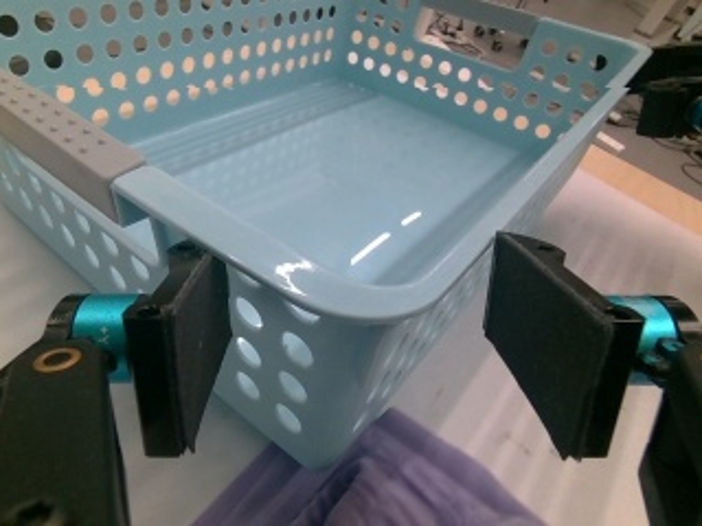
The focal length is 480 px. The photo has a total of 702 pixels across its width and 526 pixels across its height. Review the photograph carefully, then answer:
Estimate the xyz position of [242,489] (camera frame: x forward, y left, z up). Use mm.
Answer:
(152, 36, -74)

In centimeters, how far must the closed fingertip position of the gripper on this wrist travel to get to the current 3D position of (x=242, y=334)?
3.2

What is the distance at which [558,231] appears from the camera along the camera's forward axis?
33.0 centimetres

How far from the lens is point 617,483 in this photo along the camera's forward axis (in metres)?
0.202

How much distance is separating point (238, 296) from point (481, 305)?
17.3cm

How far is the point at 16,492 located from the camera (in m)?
0.045

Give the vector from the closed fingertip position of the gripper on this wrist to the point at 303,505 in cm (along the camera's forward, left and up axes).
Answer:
(4.1, 1.7, -7.2)

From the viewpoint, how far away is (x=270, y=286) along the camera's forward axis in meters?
0.086

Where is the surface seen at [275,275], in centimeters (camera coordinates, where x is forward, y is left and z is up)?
(8.7, 1.4, -0.2)

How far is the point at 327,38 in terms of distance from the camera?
1.206ft

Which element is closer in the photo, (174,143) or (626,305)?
(626,305)

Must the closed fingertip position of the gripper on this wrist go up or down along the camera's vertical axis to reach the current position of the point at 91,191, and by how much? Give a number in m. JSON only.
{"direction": "up", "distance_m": 0.024}

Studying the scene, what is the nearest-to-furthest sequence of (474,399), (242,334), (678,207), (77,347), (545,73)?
(77,347)
(242,334)
(474,399)
(545,73)
(678,207)

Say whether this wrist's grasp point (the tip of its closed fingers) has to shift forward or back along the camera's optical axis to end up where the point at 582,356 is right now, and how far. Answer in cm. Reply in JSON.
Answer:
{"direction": "back", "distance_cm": 3.7}

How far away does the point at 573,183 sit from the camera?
1.273ft

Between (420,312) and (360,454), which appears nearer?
(420,312)

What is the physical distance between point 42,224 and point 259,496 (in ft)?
0.447

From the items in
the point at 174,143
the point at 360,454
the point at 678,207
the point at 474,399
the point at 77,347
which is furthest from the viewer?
the point at 678,207

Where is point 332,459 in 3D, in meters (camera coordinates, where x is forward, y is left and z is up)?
(0.155, 0.006, -0.064)

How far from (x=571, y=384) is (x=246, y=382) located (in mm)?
94

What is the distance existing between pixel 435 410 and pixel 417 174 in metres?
0.165

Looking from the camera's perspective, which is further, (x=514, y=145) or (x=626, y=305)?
(x=514, y=145)

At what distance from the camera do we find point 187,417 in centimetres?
7.5

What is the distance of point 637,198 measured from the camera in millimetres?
402

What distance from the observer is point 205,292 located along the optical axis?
8.4 centimetres

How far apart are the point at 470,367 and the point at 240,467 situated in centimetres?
11.5

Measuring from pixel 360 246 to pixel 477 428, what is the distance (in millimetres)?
103
